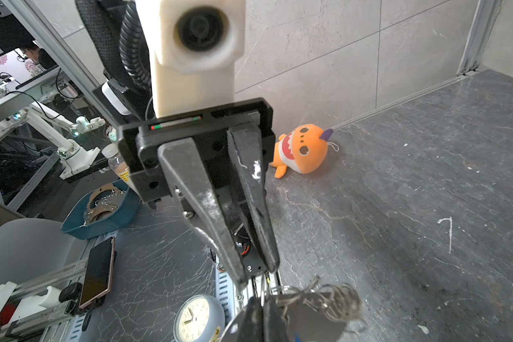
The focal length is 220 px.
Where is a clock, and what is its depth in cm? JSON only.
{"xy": [197, 322], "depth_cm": 37.6}
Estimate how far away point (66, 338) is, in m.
0.494
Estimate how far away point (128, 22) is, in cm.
11.6
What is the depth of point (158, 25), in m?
0.075
